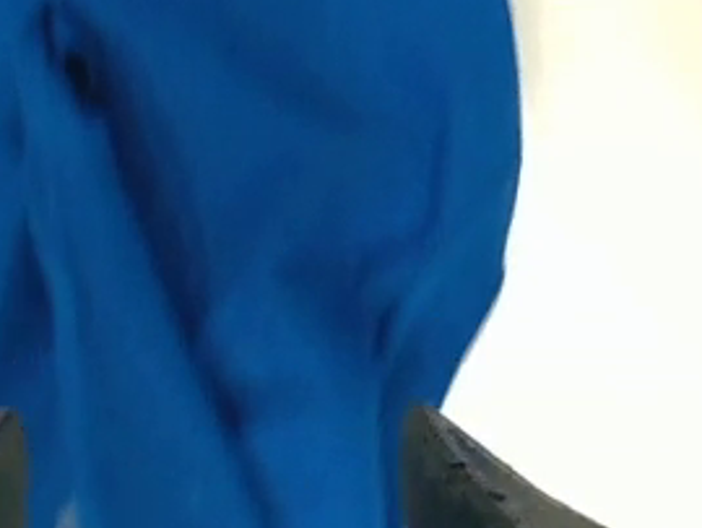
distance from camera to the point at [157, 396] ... 25 centimeters
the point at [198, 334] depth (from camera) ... 26 centimeters
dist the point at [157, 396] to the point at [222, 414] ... 2 centimeters
